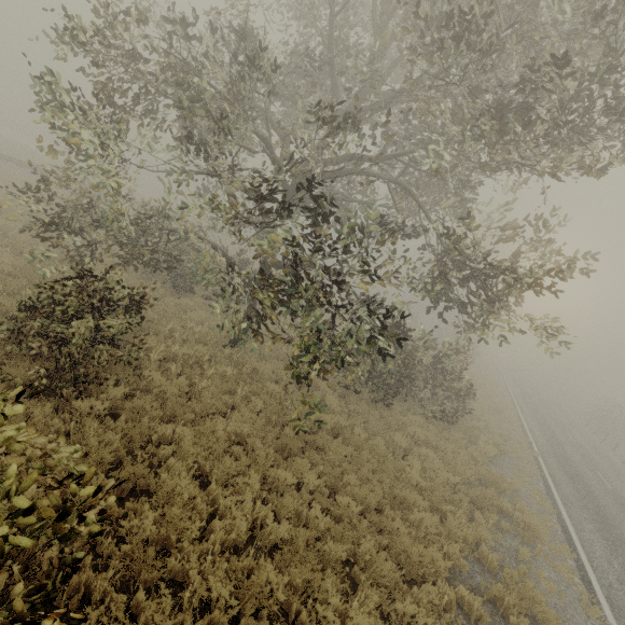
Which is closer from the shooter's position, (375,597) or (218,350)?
(375,597)

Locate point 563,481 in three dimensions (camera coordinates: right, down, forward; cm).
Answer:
(1130, 764, 1583)

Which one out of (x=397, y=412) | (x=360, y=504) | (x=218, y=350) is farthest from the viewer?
(x=397, y=412)

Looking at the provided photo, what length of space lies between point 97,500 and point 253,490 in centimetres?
393

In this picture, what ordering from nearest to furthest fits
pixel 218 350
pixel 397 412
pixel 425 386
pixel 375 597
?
pixel 375 597 < pixel 218 350 < pixel 397 412 < pixel 425 386

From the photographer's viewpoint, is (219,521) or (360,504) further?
(360,504)

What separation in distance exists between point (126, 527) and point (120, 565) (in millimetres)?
521

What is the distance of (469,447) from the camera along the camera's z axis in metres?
14.9

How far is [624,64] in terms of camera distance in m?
6.26

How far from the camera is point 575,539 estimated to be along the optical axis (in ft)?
36.6

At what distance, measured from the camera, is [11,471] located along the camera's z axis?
226 cm

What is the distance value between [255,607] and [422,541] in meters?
4.40

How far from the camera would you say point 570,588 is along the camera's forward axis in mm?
8829

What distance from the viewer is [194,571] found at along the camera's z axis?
4.63 m

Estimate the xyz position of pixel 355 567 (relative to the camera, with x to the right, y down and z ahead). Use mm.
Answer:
(788, 4743, 6344)

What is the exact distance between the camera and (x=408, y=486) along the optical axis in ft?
33.1

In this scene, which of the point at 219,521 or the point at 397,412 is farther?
the point at 397,412

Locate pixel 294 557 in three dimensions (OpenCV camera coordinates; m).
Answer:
(-0.30, 4.06, 5.62)

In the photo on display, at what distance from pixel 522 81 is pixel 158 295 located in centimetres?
1339

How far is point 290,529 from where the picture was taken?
6304 mm

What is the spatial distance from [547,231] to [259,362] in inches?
375
